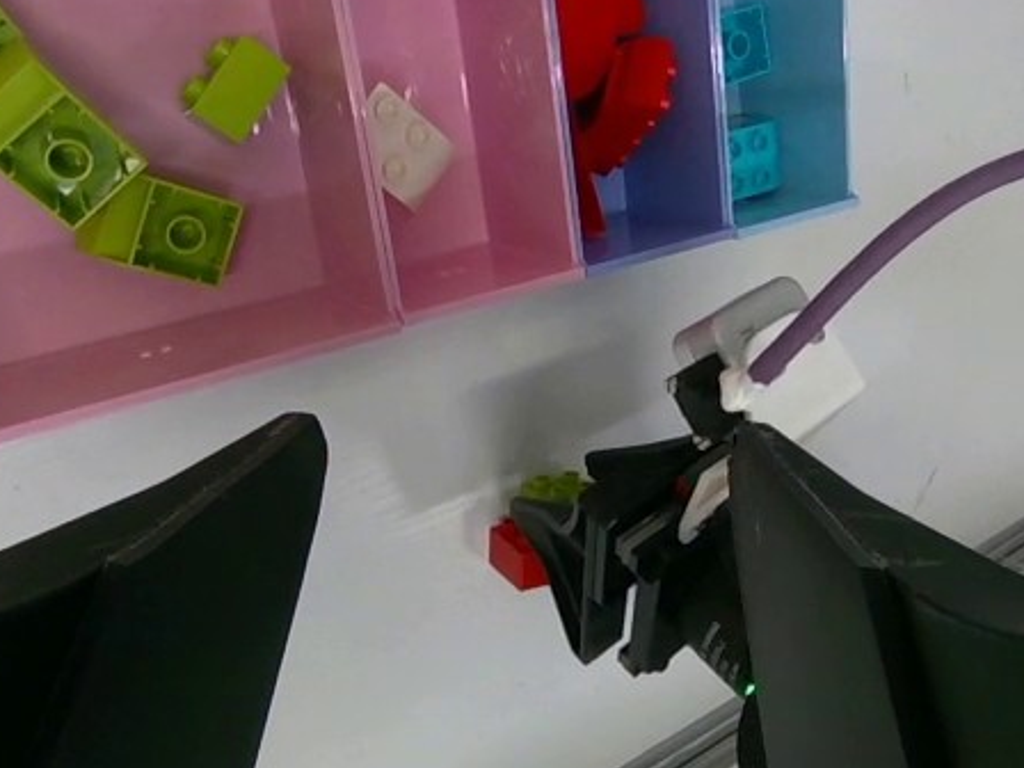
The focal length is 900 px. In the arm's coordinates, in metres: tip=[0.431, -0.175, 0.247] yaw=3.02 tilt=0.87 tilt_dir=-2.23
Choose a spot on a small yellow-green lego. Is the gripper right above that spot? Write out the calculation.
Small yellow-green lego: at (248, 76)
Going straight down, the gripper lands at: (225, 292)
Offset right in the image ≈ 0.003 m
Offset up in the image ≈ 0.077 m
Image right, in the arm's axes = (cos(yaw), sin(yaw)) = (cos(3.02), sin(3.02)) = (-0.993, 0.121)
Image up, in the arm's axes = (-sin(yaw), cos(yaw)) = (-0.121, -0.993)
Move = offset right × image right + offset up × image up = 0.003 × (-0.993, 0.121) + 0.077 × (-0.121, -0.993) = (-0.012, -0.076) m
Goal = tip + move = (0.431, -0.175) + (-0.012, -0.076) = (0.419, -0.251) m
Length of the move = √((-0.012)² + (-0.076)²) = 0.077 m
Lined up (within 0.02 m)? 0.077 ≥ 0.02, so no
